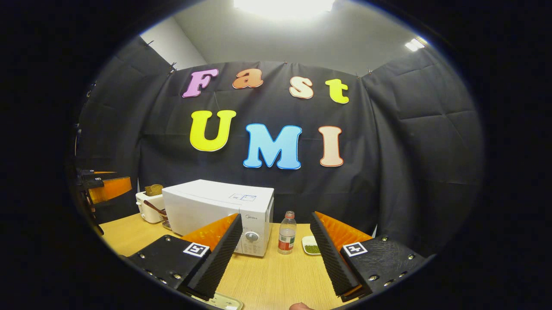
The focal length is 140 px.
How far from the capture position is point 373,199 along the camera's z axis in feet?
2.391

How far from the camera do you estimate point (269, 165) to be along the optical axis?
829 mm

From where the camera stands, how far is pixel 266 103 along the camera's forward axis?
0.886 metres

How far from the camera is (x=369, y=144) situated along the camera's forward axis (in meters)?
0.771

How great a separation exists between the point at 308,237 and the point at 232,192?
0.418 m

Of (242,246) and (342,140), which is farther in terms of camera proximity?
(342,140)

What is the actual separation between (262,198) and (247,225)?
13.2 centimetres

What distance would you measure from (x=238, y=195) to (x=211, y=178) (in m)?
0.443

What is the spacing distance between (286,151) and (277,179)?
0.197m

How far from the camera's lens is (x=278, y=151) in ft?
2.750

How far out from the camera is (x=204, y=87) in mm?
865

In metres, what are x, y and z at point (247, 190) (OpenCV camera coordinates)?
(-0.123, 0.159, 0.569)

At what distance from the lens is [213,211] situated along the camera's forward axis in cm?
36.9

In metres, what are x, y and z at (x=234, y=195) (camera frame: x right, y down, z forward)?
(-0.155, 0.156, 0.484)

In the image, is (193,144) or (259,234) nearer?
(259,234)

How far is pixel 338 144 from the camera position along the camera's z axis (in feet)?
2.751

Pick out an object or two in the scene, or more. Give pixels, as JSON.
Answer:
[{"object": "table", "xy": [276, 280]}]

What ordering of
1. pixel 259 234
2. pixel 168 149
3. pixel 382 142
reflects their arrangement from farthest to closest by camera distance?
pixel 168 149 → pixel 382 142 → pixel 259 234
